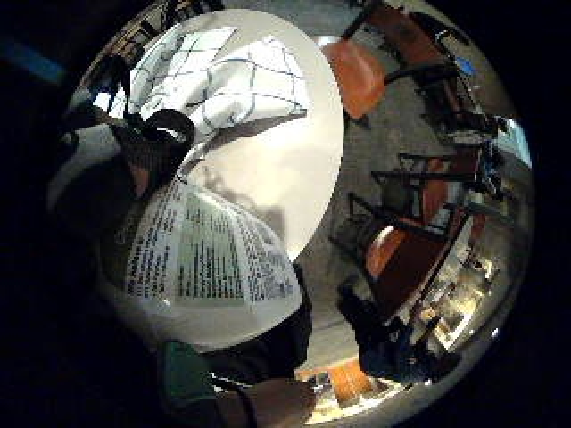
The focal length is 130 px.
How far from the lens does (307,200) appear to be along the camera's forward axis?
20.6cm

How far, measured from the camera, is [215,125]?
126 millimetres

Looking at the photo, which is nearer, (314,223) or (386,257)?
(314,223)

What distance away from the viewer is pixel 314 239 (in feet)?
3.591

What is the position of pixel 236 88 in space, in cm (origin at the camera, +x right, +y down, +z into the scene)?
(-5.9, -13.0, 11.0)

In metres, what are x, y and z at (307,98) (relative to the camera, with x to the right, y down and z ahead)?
(0.024, -0.142, 0.147)

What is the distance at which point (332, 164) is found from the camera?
19.5cm

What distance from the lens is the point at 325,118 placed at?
17.4 cm

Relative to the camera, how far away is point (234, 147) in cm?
17.0

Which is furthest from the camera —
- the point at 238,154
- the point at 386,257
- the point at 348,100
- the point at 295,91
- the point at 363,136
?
the point at 363,136

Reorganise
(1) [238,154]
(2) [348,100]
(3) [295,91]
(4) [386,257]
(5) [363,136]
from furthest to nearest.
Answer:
(5) [363,136] > (4) [386,257] > (2) [348,100] > (1) [238,154] > (3) [295,91]

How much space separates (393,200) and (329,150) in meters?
1.185

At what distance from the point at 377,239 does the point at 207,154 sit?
77.5cm

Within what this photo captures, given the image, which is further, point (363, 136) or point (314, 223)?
point (363, 136)

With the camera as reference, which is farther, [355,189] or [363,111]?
[355,189]

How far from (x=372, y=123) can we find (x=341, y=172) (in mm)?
509

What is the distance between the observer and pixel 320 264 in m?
1.187

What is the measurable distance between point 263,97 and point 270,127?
50 mm

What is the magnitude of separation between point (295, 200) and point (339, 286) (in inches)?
61.71

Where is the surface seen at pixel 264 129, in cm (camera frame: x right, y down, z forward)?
(-3.4, -10.7, 16.9)

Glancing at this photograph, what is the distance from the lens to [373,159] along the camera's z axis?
96.9 centimetres

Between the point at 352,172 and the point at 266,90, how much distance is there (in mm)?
1003

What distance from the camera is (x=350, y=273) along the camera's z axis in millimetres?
1304
